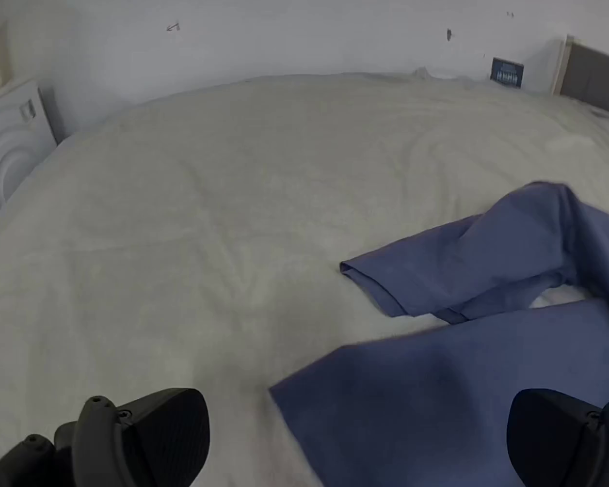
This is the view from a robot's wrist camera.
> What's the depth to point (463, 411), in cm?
11.3cm from the camera.
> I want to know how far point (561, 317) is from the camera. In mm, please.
The camera is 135mm from point (561, 317).
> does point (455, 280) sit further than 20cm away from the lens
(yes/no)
no
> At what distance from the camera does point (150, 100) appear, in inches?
34.7in.
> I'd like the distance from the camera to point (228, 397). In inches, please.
It's about 5.7in away.
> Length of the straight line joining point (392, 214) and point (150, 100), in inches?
It's about 42.3in.
